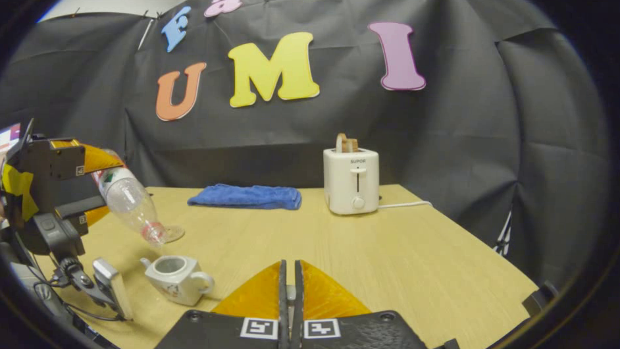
Identify whichever of the tabletop at column 384, row 257 and the open teapot at column 176, row 279 lies farther from the camera.

The tabletop

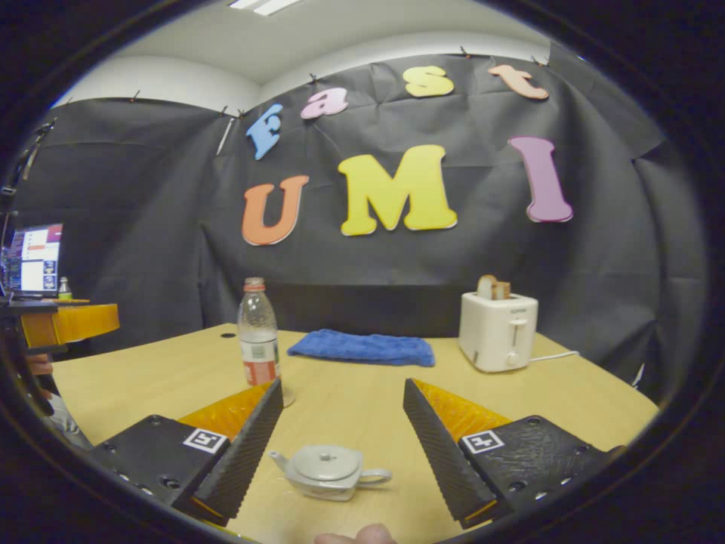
Identify whichever of the blue cloth at column 363, row 347 and the white toaster at column 499, row 332 lies farther from the camera.

The blue cloth

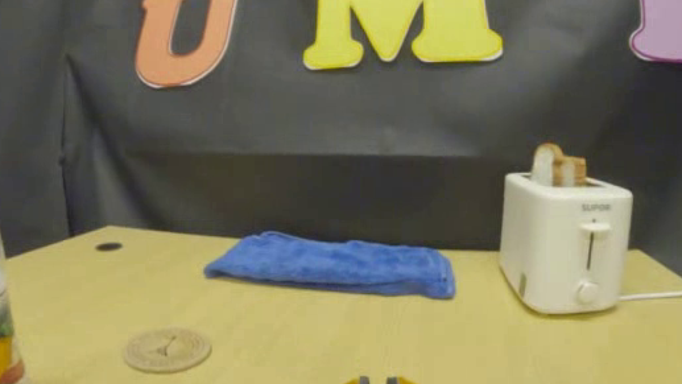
Identify whichever of the point at column 71, row 283 and the white toaster at column 566, row 243 lies farther from the camera.

The point at column 71, row 283

